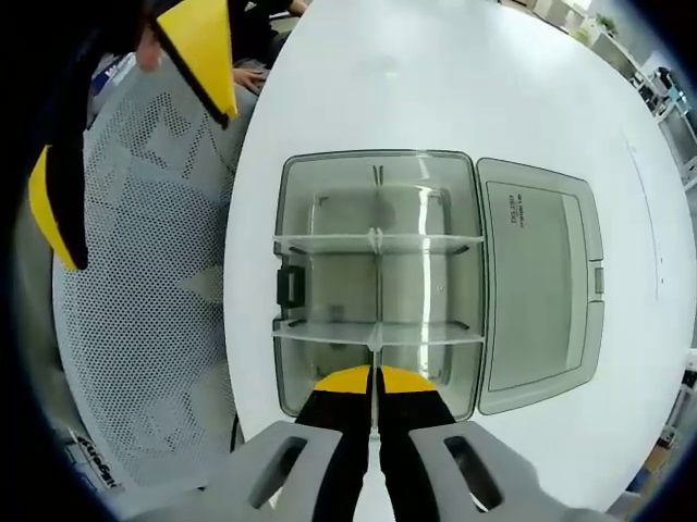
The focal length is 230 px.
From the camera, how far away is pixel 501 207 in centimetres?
12.8

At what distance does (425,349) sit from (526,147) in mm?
208

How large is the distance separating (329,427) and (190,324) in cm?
19.5

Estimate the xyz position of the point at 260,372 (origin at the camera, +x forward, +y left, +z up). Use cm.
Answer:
(16.4, 8.9, -9.1)

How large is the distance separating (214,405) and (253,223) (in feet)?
0.629

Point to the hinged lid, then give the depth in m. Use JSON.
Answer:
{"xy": [539, 296], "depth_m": 0.124}

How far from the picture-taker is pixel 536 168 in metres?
0.120

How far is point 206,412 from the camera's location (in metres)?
0.154

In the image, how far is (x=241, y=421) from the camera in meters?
0.161

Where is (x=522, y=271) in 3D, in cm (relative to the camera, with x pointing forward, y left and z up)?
(12.6, -10.2, -0.4)

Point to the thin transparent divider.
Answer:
(376,294)

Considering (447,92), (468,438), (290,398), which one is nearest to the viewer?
(468,438)

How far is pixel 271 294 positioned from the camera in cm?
16.9

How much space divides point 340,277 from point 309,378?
81 millimetres

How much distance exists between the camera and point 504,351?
11.7cm

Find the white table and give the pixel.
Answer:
(457,76)

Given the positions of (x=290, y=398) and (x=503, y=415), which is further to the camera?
(x=503, y=415)

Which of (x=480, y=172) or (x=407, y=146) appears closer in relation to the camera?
(x=480, y=172)

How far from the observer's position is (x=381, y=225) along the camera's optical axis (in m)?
0.165

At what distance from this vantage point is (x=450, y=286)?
155mm
